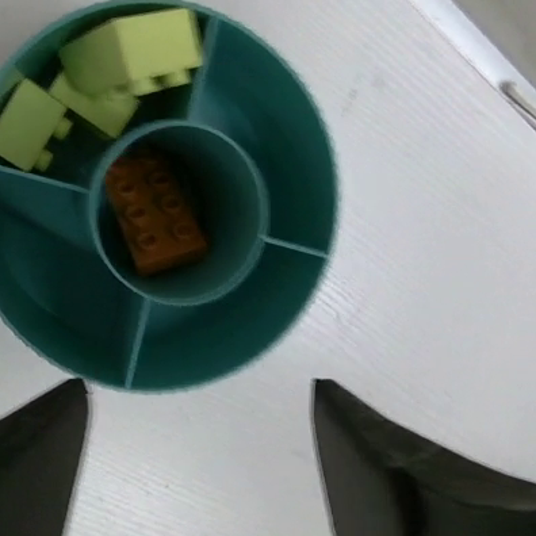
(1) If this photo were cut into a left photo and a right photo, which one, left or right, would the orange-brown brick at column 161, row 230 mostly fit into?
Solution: left
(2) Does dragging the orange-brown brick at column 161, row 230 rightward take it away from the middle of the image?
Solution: no
